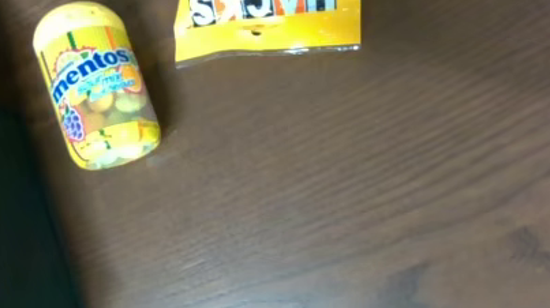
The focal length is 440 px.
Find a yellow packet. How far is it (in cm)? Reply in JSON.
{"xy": [269, 0], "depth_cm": 26.0}
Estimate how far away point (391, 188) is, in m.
0.263
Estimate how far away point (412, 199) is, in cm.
26.0
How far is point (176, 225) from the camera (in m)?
0.297
